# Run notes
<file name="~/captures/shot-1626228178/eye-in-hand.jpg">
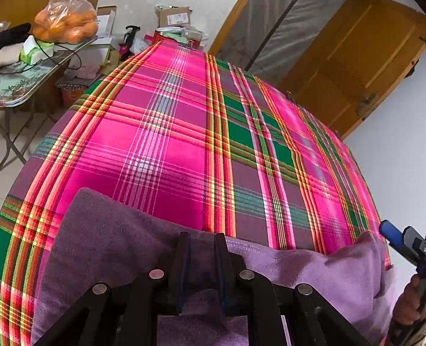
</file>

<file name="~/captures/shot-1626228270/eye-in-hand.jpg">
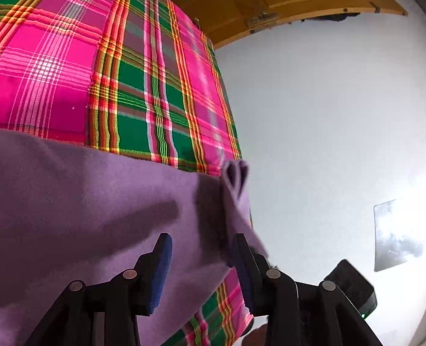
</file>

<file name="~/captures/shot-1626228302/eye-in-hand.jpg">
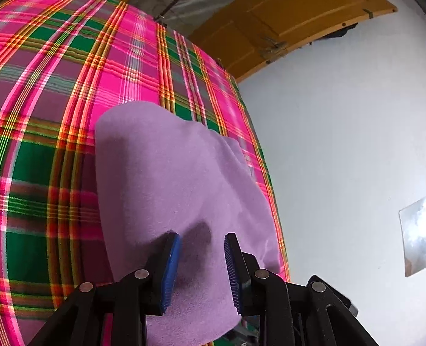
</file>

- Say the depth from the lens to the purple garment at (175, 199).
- The purple garment at (175, 199) sits about 0.129 m away.
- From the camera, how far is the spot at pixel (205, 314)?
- 0.110 m from the camera.
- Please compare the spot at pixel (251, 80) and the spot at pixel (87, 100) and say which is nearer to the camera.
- Pretty sure it's the spot at pixel (87, 100).
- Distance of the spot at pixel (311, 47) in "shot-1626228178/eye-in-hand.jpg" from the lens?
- Roughly 1.320 m.
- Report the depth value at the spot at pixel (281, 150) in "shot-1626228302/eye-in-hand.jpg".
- The spot at pixel (281, 150) in "shot-1626228302/eye-in-hand.jpg" sits about 1.044 m away.
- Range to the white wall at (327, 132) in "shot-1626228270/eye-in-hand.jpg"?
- Maybe 0.801 m.
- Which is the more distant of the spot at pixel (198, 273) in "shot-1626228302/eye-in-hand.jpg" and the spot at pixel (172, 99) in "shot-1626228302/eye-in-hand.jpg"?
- The spot at pixel (172, 99) in "shot-1626228302/eye-in-hand.jpg", it's more distant.
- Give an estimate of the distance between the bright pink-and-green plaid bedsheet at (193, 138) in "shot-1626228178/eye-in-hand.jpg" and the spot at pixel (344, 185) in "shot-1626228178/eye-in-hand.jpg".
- 0.356 m or so.
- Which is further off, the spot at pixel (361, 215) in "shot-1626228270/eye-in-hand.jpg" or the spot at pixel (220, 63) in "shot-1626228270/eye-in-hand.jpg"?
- The spot at pixel (220, 63) in "shot-1626228270/eye-in-hand.jpg" is more distant.
